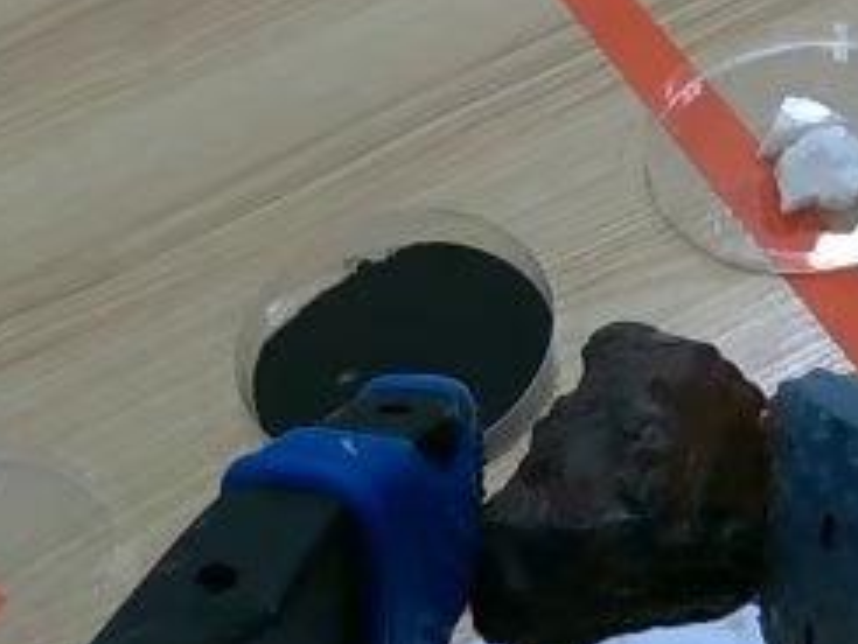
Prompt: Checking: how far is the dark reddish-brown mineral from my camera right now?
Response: 143 mm

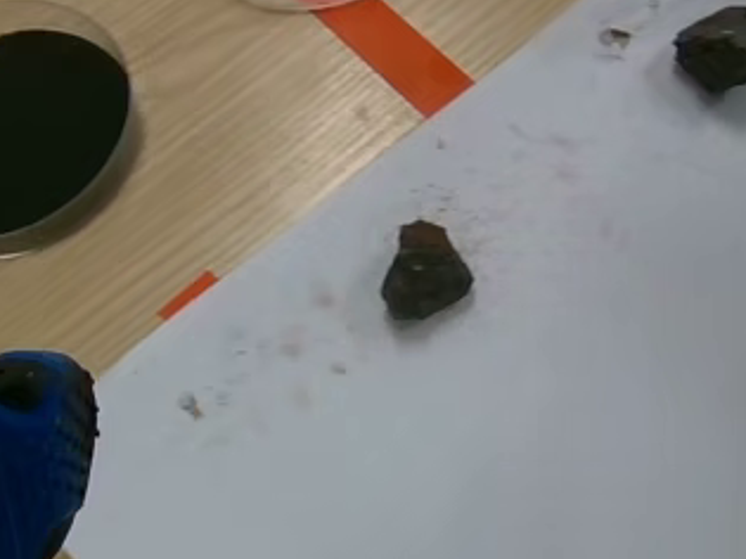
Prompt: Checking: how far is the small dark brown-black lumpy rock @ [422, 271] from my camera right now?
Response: 256 mm

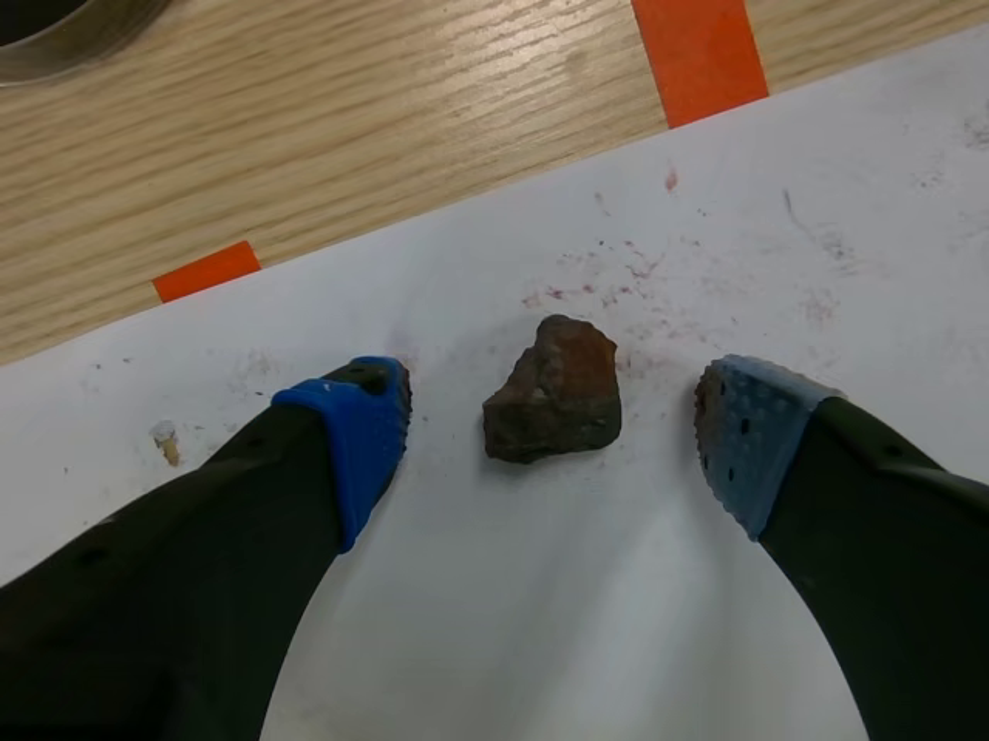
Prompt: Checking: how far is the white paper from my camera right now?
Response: 129 mm

